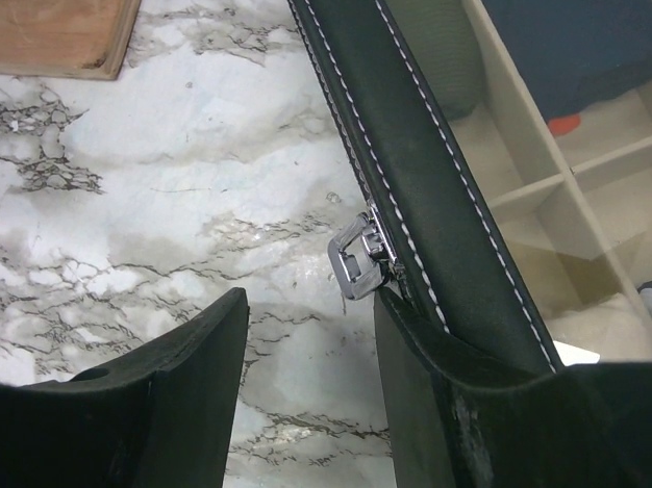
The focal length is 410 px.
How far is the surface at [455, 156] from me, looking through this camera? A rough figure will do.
Approximately 12 centimetres
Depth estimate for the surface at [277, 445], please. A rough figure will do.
Approximately 19 centimetres
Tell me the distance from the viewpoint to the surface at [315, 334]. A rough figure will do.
Approximately 19 centimetres
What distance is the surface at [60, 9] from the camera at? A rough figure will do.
Approximately 26 centimetres
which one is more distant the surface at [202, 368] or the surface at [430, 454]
The surface at [202, 368]
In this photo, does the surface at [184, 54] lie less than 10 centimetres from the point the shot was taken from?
No
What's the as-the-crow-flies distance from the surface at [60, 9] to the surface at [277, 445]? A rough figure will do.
Approximately 29 centimetres
